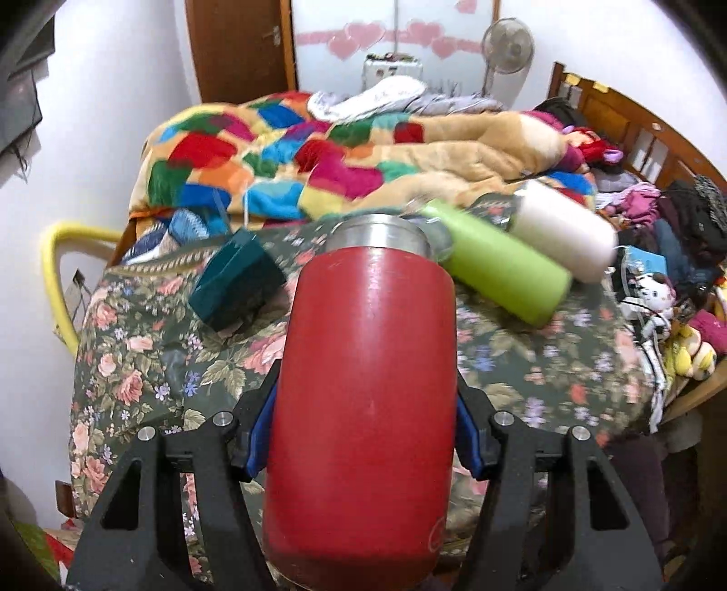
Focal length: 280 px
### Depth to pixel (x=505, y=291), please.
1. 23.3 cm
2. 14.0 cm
1.

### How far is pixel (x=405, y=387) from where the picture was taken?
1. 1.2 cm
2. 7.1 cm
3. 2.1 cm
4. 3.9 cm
2.

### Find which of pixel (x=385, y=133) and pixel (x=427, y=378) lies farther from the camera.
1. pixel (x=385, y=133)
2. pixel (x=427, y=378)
1.

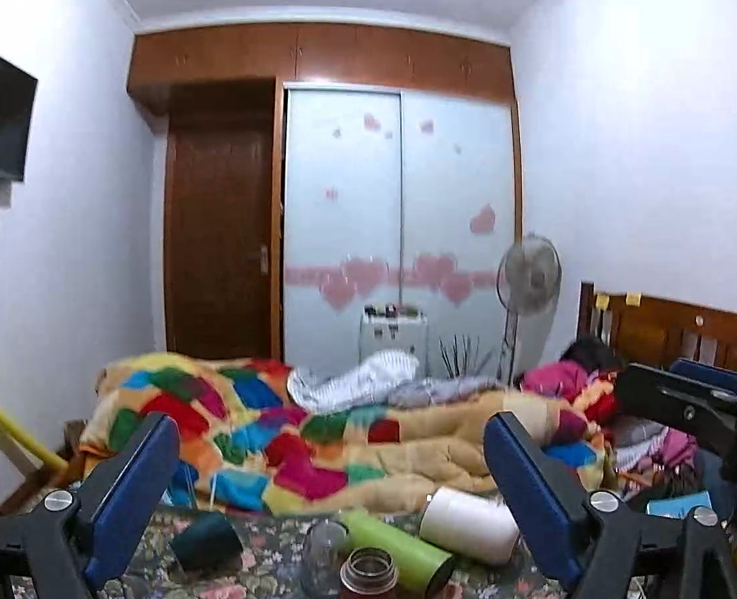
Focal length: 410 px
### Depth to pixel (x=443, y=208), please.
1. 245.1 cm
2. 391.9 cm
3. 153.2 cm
1.

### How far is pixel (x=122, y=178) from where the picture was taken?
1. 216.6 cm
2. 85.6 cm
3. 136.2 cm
1.

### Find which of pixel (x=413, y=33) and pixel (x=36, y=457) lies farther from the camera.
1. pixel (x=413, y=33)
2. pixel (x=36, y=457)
1.

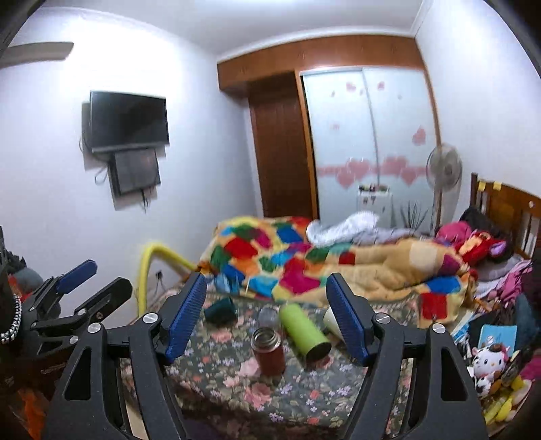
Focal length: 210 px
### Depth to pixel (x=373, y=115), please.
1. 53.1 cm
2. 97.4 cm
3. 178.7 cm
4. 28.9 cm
3.

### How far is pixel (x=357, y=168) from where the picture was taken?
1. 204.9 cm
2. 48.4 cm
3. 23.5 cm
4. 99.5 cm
1.

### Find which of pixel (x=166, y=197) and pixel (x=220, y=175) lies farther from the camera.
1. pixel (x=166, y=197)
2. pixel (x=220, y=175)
2.

